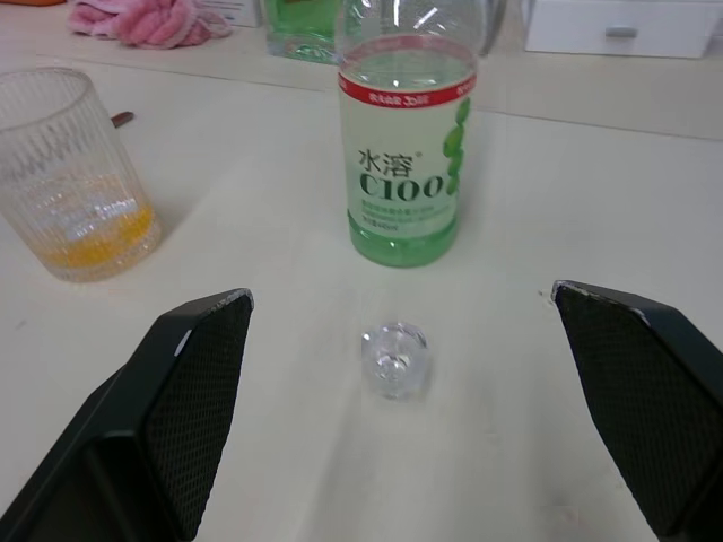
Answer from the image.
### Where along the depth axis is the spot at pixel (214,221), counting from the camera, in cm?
28.8 centimetres.

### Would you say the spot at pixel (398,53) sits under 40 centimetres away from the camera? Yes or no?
Yes.

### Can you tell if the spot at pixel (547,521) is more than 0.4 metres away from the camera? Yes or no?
No.

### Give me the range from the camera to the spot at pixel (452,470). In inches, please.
6.9 inches.

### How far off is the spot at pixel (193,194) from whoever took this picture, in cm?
30.7 centimetres.

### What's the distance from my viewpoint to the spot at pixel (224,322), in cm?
8.3 centimetres.

